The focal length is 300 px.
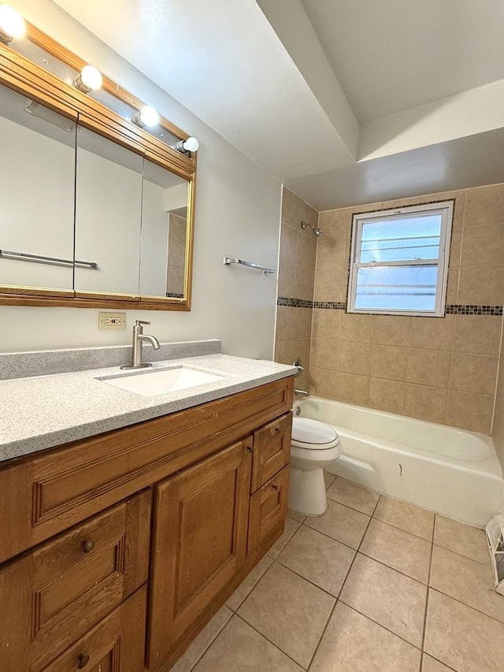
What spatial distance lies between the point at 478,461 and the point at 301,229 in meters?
2.12

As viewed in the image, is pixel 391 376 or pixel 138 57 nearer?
pixel 138 57

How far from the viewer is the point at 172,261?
1.53 meters

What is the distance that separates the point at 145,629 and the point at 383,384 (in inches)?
92.7

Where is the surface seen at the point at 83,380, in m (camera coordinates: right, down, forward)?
(-0.58, 0.15, 1.05)

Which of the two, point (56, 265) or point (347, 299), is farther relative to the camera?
point (347, 299)

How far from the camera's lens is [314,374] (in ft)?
9.95

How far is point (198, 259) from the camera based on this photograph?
167cm

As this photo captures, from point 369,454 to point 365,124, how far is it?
7.15 feet

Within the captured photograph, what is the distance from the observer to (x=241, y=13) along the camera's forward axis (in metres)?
1.01

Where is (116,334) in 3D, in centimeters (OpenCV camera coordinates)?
(-59, -1, 134)

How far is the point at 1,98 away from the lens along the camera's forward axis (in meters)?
0.95

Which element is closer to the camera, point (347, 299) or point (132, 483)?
point (132, 483)

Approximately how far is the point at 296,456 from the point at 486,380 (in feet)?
5.34

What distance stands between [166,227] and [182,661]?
66.7 inches

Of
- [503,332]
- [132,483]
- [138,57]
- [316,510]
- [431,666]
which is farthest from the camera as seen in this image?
[503,332]

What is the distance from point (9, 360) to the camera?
3.26 ft

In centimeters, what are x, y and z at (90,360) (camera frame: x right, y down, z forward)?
(-64, 10, 121)

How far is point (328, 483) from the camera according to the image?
7.04 ft

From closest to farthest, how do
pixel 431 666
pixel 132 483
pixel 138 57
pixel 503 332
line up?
pixel 132 483 < pixel 431 666 < pixel 138 57 < pixel 503 332

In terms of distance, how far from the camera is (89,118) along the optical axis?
45.3 inches

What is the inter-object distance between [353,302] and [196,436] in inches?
88.8

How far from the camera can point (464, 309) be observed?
234 cm
